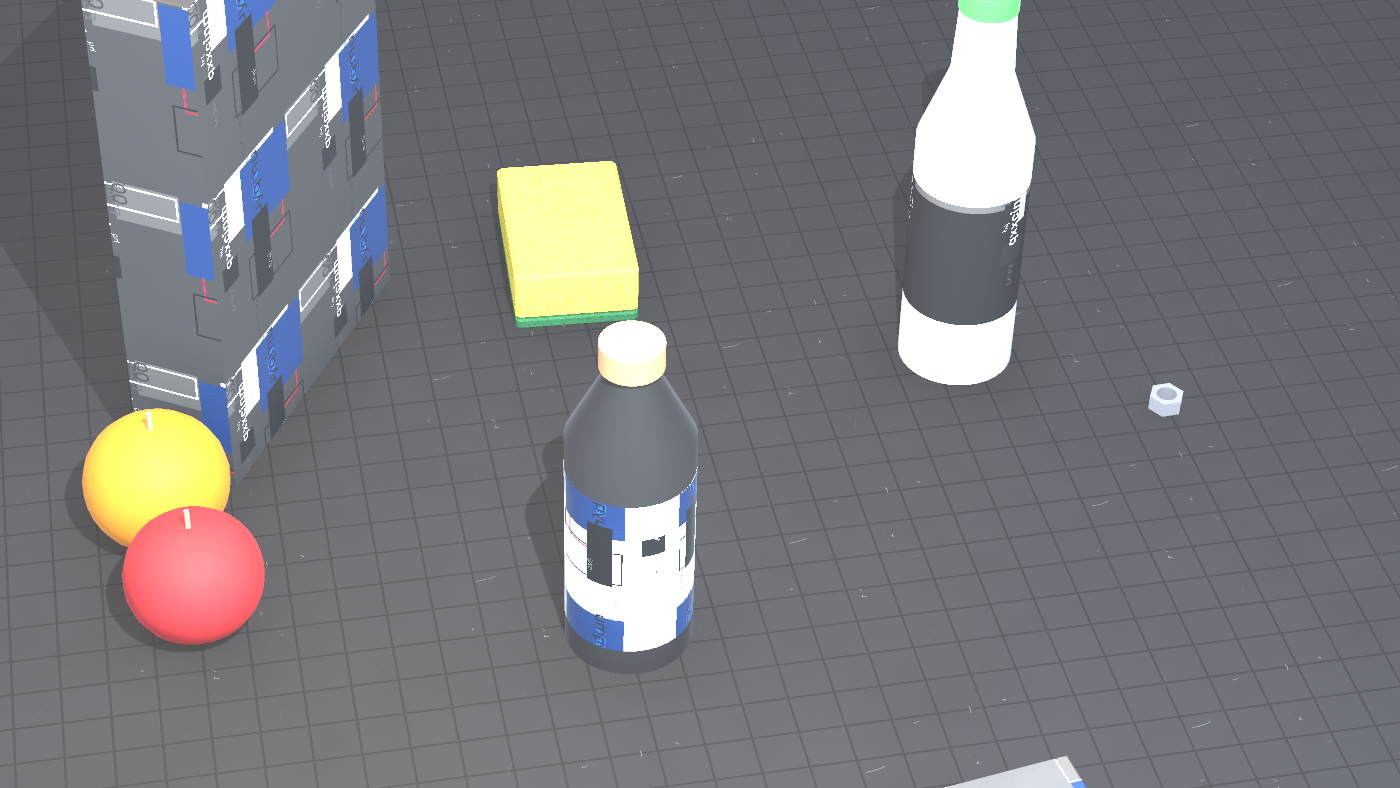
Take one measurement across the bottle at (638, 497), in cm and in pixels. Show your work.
True span: about 5.9 cm
Edge pixels: (564, 497), (696, 497)
Span in the image = 696 - 564 = 132 px
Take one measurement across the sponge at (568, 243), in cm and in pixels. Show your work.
True span: about 6.8 cm
Edge pixels: (503, 248), (631, 239)
Span in the image = sqrt((631 - 503)^2 + (248 - 239)^2) = 128 px
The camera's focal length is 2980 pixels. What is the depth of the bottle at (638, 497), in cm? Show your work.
Distance from the camera = focal length * true span / span in the image = 2980 * 5.9 / 132 = 133.2 cm
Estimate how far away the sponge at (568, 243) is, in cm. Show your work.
Distance from the camera = focal length * true span / span in the image = 2980 * 6.8 / 128 = 158.3 cm
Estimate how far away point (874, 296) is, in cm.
161.8
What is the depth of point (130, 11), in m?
1.318
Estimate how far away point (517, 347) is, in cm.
157.7
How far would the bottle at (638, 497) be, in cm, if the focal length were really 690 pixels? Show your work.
Distance from the camera = focal length * true span / span in the image = 690 * 5.9 / 132 = 30.8 cm
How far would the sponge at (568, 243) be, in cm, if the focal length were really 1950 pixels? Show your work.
Distance from the camera = focal length * true span / span in the image = 1950 * 6.8 / 128 = 103.6 cm
